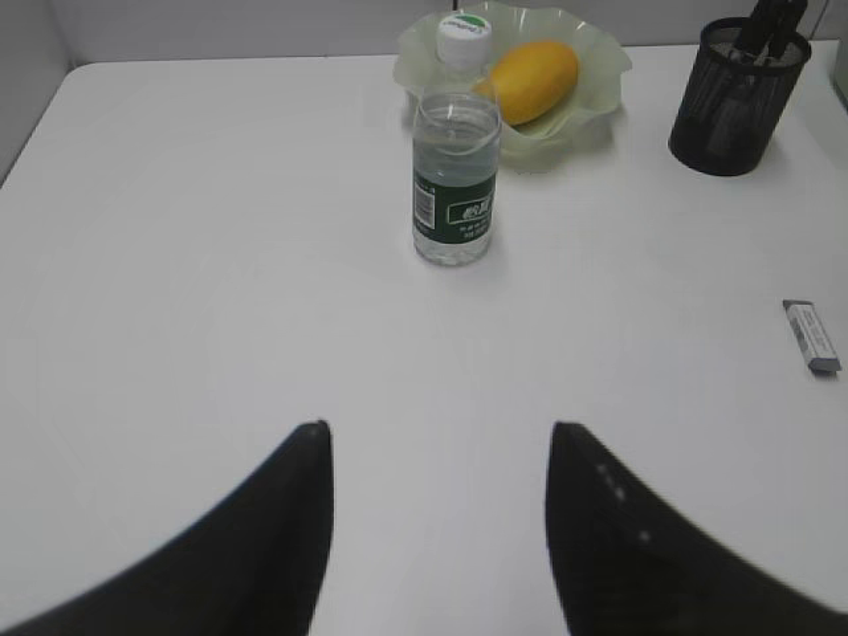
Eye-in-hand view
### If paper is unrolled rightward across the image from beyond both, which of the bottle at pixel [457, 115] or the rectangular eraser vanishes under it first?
the bottle

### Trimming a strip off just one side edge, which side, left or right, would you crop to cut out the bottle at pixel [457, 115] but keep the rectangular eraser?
left

